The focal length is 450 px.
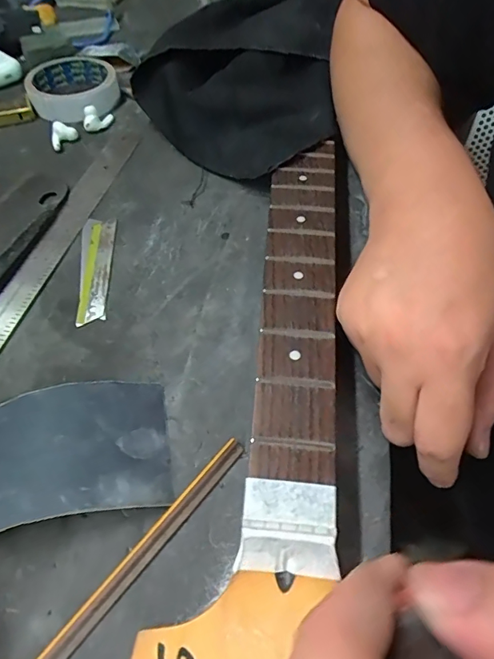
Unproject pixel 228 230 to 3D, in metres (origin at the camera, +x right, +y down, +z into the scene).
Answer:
(-0.014, -0.077, 0.348)

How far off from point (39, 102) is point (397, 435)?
0.455 m

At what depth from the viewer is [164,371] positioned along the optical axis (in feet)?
0.895

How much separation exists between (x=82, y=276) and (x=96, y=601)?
206 millimetres

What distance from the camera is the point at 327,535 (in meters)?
0.191

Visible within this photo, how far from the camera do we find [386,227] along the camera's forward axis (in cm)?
25.7

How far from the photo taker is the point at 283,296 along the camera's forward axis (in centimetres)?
27.2

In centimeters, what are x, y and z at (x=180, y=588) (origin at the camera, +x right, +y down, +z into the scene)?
(-3.0, 11.8, 20.5)

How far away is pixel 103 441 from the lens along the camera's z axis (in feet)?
0.756

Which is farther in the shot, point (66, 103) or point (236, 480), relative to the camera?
point (66, 103)

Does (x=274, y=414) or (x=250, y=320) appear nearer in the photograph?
(x=274, y=414)

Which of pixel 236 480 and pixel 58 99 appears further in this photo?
pixel 58 99

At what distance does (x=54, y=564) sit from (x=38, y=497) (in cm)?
3.3

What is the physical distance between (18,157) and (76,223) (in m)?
0.112

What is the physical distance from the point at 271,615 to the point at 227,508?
53 mm

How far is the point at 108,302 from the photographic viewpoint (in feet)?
1.001

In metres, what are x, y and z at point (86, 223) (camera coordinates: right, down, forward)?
(-0.126, -0.083, 0.352)

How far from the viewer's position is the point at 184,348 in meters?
0.283

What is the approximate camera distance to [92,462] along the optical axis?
0.728 ft

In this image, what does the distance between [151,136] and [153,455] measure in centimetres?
31.1

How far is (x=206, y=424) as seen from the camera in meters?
0.253

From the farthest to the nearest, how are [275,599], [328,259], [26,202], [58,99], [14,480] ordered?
[58,99], [26,202], [328,259], [14,480], [275,599]

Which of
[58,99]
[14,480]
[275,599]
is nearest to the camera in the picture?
[275,599]
